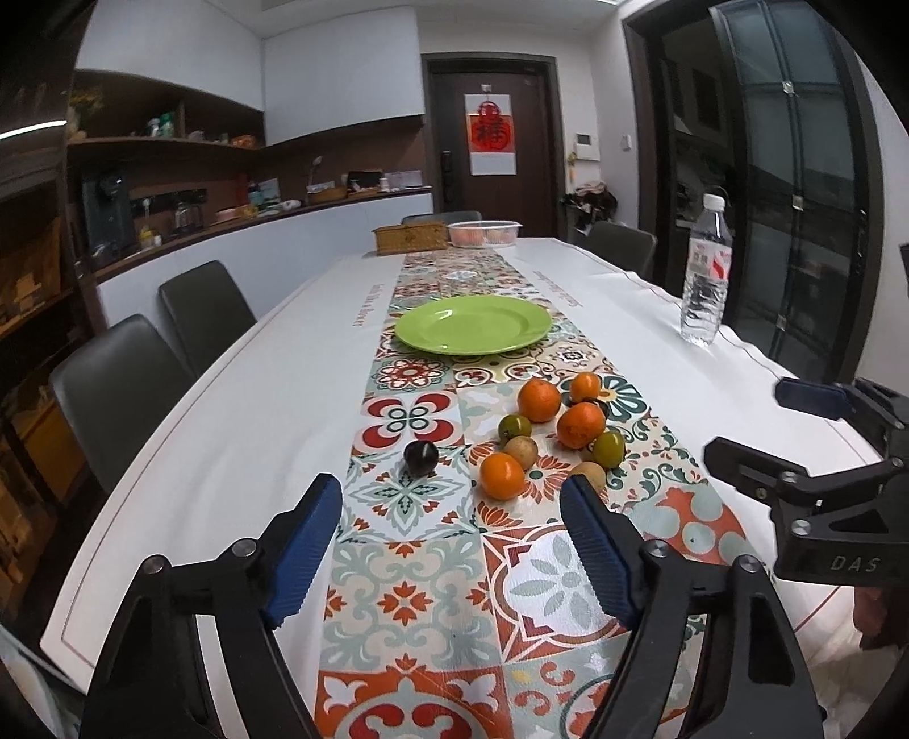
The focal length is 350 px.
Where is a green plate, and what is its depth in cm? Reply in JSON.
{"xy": [468, 324], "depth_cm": 50.2}
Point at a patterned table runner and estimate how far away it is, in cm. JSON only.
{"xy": [465, 622], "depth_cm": 15.9}
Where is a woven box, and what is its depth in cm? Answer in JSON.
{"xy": [418, 237], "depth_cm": 112.3}
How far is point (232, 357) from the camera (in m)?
0.503
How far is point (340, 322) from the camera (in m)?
0.579
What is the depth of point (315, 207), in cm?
185.4
